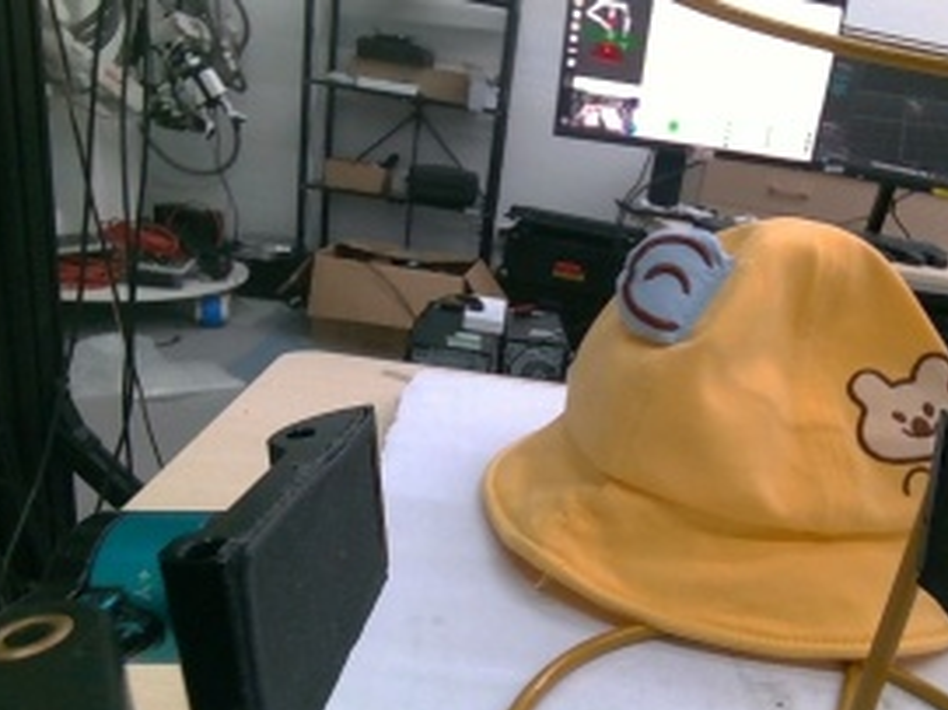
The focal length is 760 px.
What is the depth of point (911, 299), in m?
0.28
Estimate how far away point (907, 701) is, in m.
0.24
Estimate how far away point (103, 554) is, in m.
0.07
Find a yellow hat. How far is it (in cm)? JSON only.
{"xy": [711, 491], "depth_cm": 25.7}
